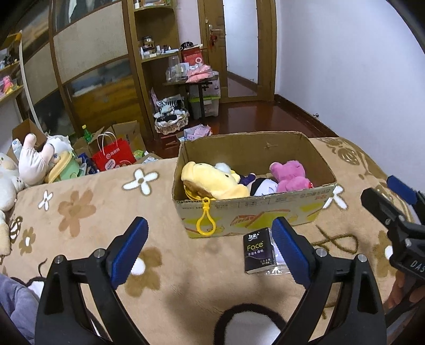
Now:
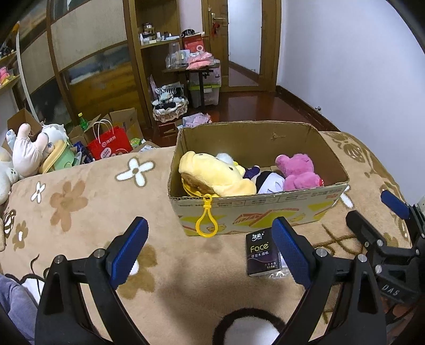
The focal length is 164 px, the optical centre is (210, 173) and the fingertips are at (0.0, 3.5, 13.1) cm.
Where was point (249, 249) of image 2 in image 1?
[246, 248]
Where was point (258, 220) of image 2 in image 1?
[253, 222]
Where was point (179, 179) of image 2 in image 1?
[182, 186]
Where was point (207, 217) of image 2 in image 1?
[206, 218]
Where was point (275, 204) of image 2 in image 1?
[267, 205]
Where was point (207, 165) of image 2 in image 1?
[206, 174]
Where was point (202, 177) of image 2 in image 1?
[201, 183]
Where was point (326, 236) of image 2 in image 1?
[320, 236]
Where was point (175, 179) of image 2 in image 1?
[178, 186]
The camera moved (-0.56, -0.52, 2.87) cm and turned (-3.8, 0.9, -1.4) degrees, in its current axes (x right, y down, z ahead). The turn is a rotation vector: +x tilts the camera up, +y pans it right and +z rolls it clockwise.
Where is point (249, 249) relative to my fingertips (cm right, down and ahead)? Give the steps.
Same point in image 1: (246, 248)
Lens distortion: large, but it has little effect on this depth
Corrected for the turn = (246, 248) rotated by (3.8, -0.9, 1.4) degrees = (241, 236)
Shift in y = 236 − 249 = -13 px
Pixels from centre = 236 − 173 = 63 px
Depth = (focal length × move down − pixels from centre × move ahead) / shift = (164 × (-0.52) − 63 × 2.87) / (-13) = (-85.28 − 180.81) / (-13) = -266.09 / (-13) = 20.5 cm
Right of the camera ≈ 5.5 cm
Down from the camera ≈ 10.5 cm
Offset = (right, down, depth) − fingertips = (5.5, 10.5, 20.5) − (0.0, 3.5, 13.1) = (5.5, 7.0, 7.4) cm
Between the fingers? no
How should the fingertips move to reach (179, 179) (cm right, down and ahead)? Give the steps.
Same point in image 1: (182, 186)
Lens distortion: small
Corrected for the turn = (182, 186) rotated by (3.8, -0.9, 1.4) degrees = (179, 174)
Shift in y = 174 − 179 = -5 px, too small to triangulate
Depth ≈ 21.7 cm
Right of the camera = (x − centre x) × depth / focal length = (179 − 210) × 21.7 / 164 = -4.1 cm
Down from the camera = (y − centre y) × depth / focal length = (179 − 173) × 21.7 / 164 = 0.8 cm
Offset = (right, down, depth) − fingertips = (-4.1, 0.8, 21.7) − (0.0, 3.5, 13.1) = (-4.1, -2.7, 8.6) cm
Between the fingers? no
